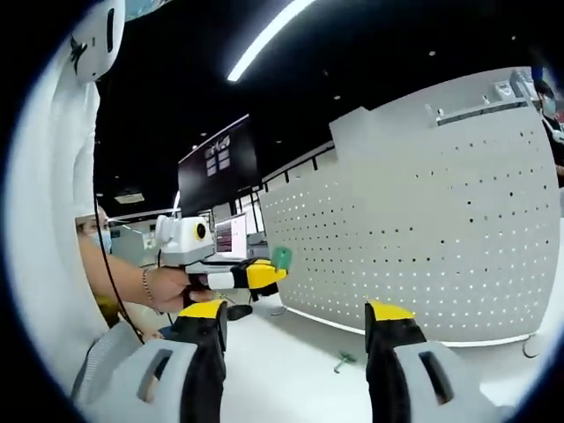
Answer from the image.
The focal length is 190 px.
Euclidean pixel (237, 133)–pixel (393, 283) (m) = 0.80
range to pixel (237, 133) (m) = 0.75
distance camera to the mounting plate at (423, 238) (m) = 0.24
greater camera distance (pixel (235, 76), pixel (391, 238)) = pixel (235, 76)
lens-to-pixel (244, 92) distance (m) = 2.18
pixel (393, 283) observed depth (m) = 0.28
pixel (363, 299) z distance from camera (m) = 0.33
